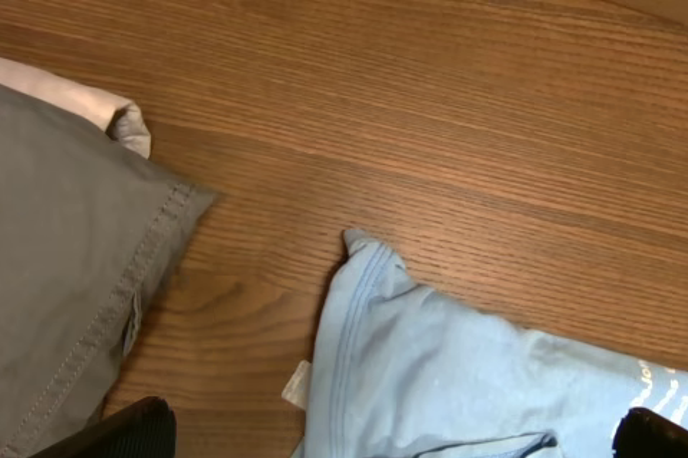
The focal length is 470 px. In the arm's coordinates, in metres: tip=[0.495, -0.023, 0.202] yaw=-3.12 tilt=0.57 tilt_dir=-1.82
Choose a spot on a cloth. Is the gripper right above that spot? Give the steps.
Cloth: at (114, 114)
Going straight down, the gripper lands at: (341, 343)
Gap right in the picture ~ -0.124 m
Gap up in the picture ~ 0.123 m
Picture right, in the arm's axes = (cos(yaw), sin(yaw)) = (cos(-3.12), sin(-3.12)) = (-1.000, -0.022)
Picture up, in the arm's axes = (-sin(yaw), cos(yaw)) = (0.022, -1.000)
Move = gap right * picture right + gap up * picture up = -0.124 * (-1.000, -0.022) + 0.123 * (0.022, -1.000) = (0.127, -0.120) m
New position = tip + move = (0.495, -0.023) + (0.127, -0.120) = (0.622, -0.143) m
Distance to move = sqrt(0.127**2 + (-0.120)**2) = 0.175 m
Lined up (within 0.02 m)? 0.175 >= 0.02, so no
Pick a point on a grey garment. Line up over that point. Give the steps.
Grey garment: at (66, 216)
Going straight down, the gripper lands at: (341, 343)
Gap right in the picture ~ -0.133 m
Gap up in the picture ~ 0.064 m
Picture right, in the arm's axes = (cos(yaw), sin(yaw)) = (cos(-3.12), sin(-3.12)) = (-1.000, -0.022)
Picture up, in the arm's axes = (-sin(yaw), cos(yaw)) = (0.022, -1.000)
Move = gap right * picture right + gap up * picture up = -0.133 * (-1.000, -0.022) + 0.064 * (0.022, -1.000) = (0.134, -0.061) m
New position = tip + move = (0.495, -0.023) + (0.134, -0.061) = (0.629, -0.084) m
Distance to move = sqrt(0.134**2 + (-0.061)**2) = 0.147 m
Lined up to begin with (within 0.02 m)? 0.147 >= 0.02, so no
